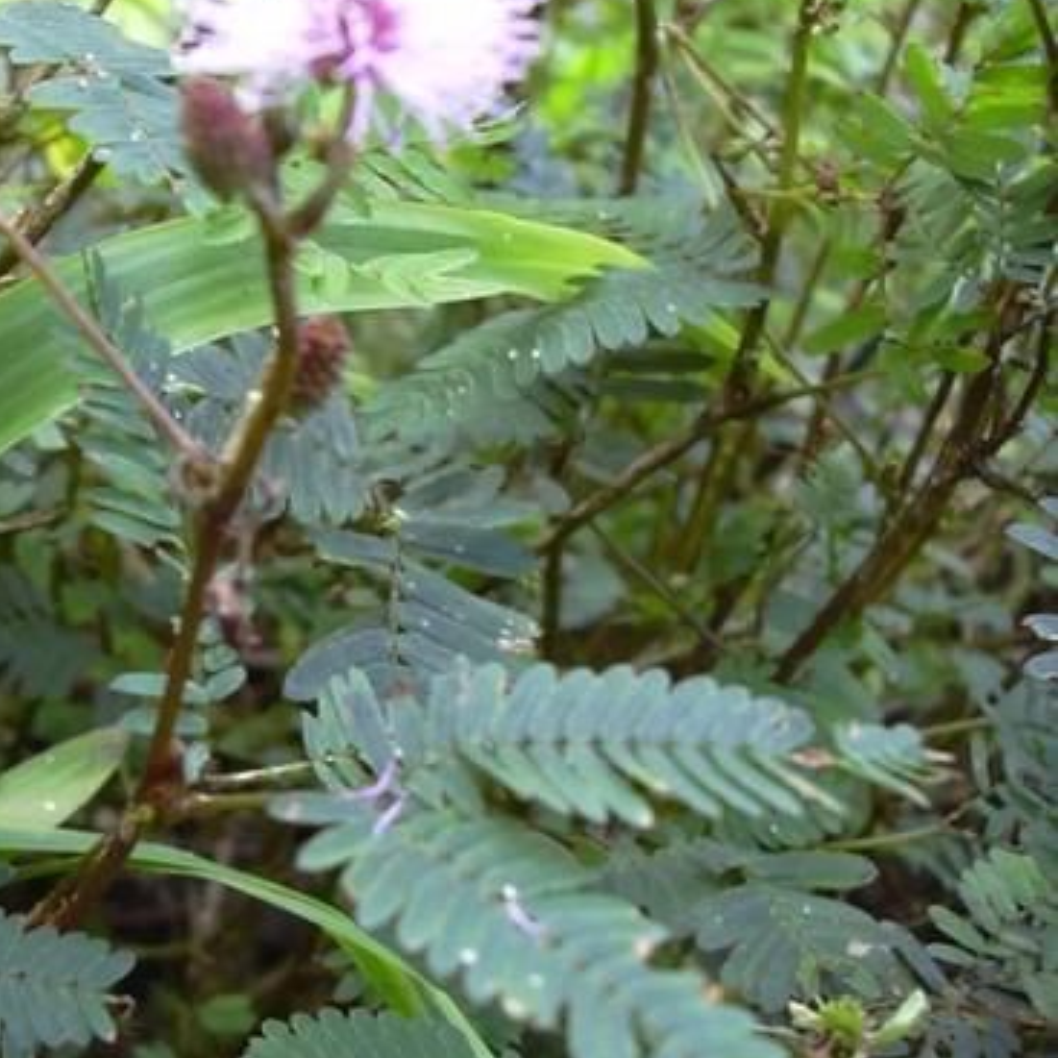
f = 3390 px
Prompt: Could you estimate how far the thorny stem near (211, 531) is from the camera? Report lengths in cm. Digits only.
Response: 18.9

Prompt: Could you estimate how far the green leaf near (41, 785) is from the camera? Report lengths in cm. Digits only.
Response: 26.1

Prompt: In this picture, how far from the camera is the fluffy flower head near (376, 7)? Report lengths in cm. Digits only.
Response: 18.9

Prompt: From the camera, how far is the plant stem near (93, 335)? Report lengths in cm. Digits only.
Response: 19.2

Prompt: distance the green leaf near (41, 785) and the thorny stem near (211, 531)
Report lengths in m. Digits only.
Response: 0.076

